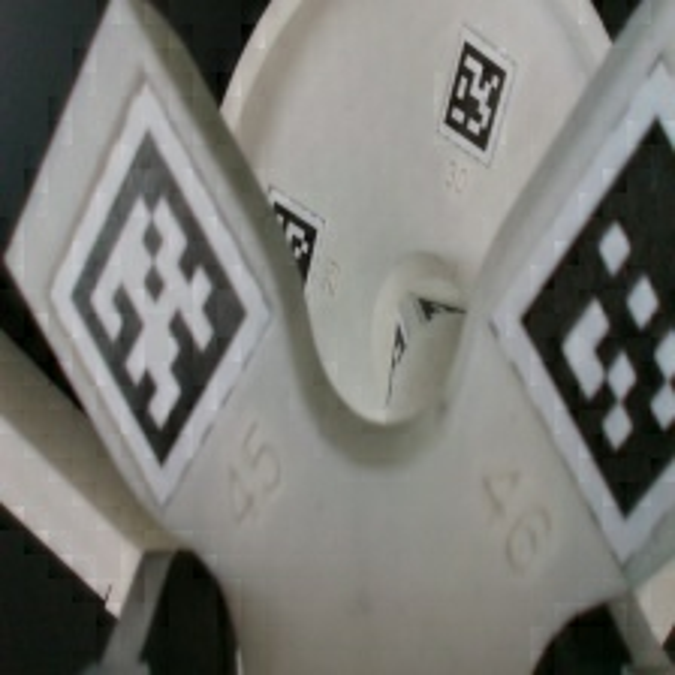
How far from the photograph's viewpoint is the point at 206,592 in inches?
2.67

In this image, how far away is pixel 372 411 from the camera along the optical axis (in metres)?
0.227

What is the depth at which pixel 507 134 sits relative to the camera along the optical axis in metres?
0.209

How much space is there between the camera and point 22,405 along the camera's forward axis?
20.0cm

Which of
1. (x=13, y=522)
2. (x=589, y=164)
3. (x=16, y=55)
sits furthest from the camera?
(x=13, y=522)

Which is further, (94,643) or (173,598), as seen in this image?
(94,643)

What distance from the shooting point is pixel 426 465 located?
6.2 centimetres

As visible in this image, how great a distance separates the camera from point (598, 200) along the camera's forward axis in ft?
0.176

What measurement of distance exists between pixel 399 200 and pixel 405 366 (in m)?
0.063

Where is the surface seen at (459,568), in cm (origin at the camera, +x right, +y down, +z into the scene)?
(1.6, 1.8, 6.3)

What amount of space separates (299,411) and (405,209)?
0.157 m

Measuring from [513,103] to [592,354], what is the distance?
0.548ft

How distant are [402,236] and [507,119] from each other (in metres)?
0.053

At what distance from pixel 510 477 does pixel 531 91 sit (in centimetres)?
17.2

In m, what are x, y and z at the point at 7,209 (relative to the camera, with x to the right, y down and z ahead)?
(-0.142, -0.029, 0.202)

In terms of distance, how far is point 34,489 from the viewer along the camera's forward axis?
19.5cm

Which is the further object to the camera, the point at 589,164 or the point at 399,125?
the point at 399,125

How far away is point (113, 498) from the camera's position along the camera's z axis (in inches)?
8.37

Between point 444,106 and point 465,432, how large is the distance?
160 mm

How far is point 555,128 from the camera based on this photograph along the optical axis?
0.210 meters

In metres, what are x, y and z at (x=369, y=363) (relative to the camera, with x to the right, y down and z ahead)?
(0.013, 0.008, 0.223)

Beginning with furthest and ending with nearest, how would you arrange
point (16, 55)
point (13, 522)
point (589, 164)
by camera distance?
1. point (13, 522)
2. point (16, 55)
3. point (589, 164)
